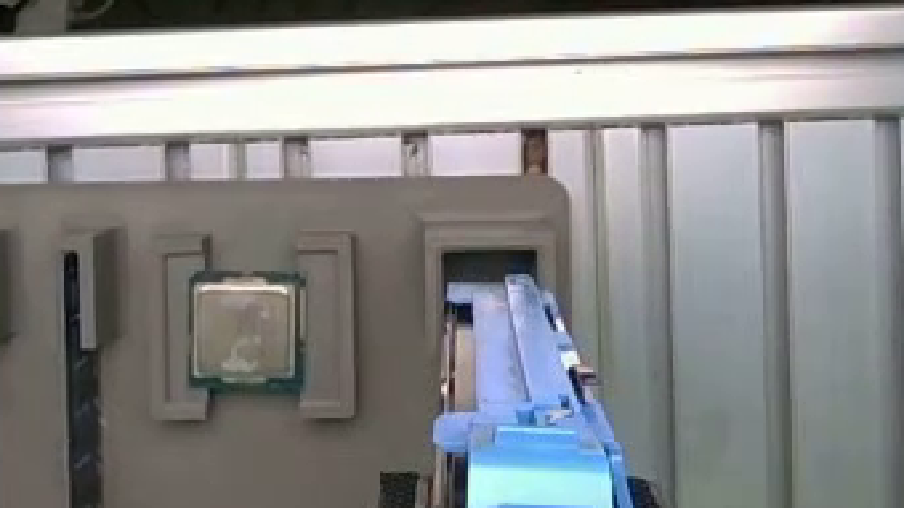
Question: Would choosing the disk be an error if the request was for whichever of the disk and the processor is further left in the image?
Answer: yes

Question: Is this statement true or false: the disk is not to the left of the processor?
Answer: true

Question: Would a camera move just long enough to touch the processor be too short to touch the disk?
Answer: no

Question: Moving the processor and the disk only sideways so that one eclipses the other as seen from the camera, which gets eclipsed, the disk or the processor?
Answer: the processor

